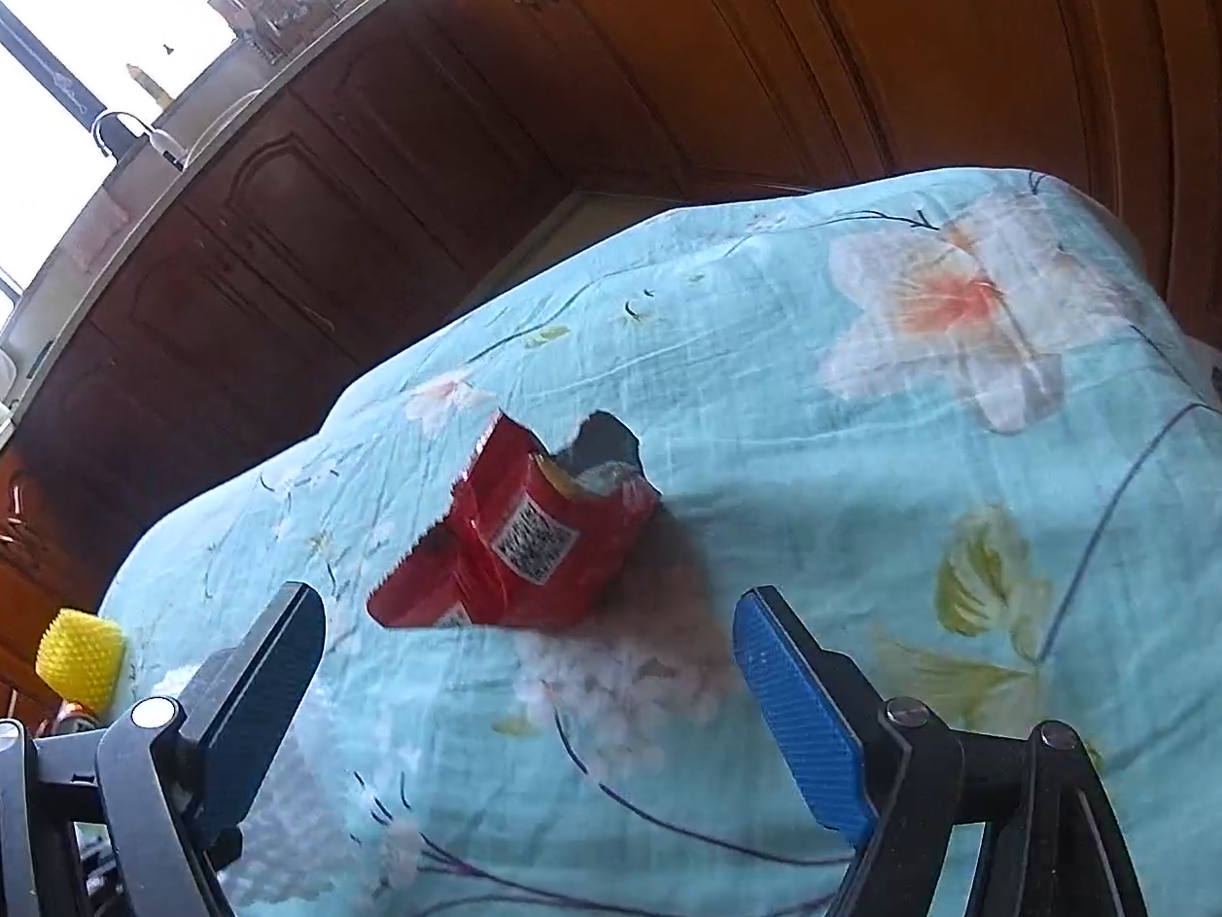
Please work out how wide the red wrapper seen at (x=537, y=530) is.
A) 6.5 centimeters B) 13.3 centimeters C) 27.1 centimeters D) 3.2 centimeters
A

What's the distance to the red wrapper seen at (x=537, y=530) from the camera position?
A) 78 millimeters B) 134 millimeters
B

